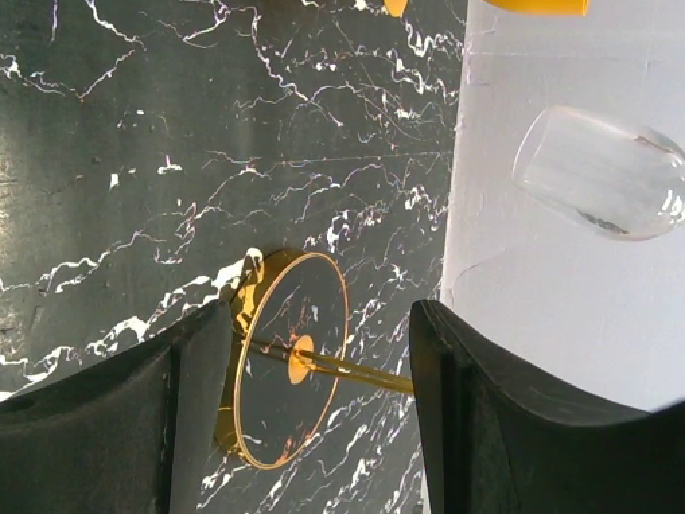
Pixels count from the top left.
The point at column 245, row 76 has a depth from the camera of 30.7 centimetres.
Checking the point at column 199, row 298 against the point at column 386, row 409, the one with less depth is the point at column 199, row 298.
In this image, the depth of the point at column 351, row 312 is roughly 50.9 centimetres.
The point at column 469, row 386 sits 8.7 centimetres from the camera.
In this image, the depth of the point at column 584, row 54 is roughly 69.1 centimetres.
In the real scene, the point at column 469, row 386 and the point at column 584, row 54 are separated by 73.5 centimetres, point to point.
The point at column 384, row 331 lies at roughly 60.5 centimetres from the camera.
